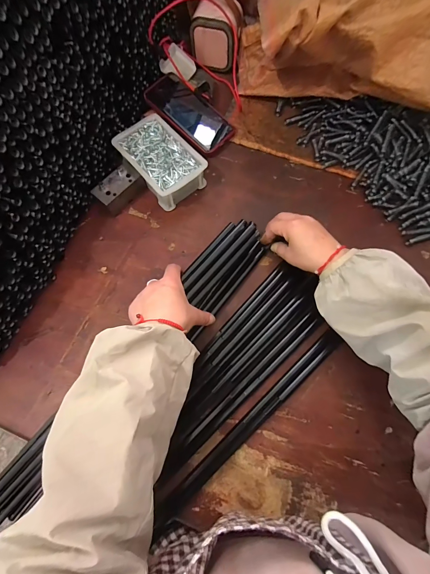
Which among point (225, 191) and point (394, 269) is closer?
point (394, 269)

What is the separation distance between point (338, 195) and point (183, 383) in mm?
411

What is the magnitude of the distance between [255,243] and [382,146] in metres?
0.27

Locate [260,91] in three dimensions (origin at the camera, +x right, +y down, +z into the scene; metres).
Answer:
(0.087, -0.371, 0.525)

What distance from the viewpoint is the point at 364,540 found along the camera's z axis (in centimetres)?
20.7

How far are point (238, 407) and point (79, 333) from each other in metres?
0.26

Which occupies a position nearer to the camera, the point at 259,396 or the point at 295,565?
the point at 295,565

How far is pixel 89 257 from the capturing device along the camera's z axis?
45.2 centimetres

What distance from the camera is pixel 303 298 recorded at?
42.3cm

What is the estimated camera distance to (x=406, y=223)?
45.4 cm

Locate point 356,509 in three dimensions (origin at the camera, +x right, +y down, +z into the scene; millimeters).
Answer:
(176, 277, 344)

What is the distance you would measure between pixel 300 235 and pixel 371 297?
0.12m

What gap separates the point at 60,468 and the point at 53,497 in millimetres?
18

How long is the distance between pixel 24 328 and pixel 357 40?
607 millimetres

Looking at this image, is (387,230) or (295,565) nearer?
(295,565)

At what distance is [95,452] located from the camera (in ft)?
0.73

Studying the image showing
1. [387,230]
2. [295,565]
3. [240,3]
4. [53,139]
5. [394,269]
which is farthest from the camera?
[240,3]

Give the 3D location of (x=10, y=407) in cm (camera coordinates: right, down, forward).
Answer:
(-28.0, 16.5, 38.0)

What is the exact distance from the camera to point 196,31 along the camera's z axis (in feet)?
1.69

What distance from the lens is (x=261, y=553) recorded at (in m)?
0.23

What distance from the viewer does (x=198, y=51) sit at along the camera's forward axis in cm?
54.0

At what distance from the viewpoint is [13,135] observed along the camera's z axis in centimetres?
33.7

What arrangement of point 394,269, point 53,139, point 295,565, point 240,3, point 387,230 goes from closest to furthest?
point 295,565 < point 394,269 < point 53,139 < point 387,230 < point 240,3
